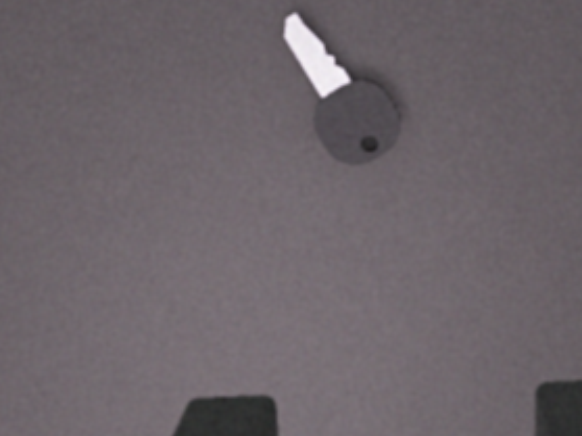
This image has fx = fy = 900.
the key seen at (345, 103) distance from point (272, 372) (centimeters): 7.1
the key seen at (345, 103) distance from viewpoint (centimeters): 20.0
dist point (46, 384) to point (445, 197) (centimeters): 10.9
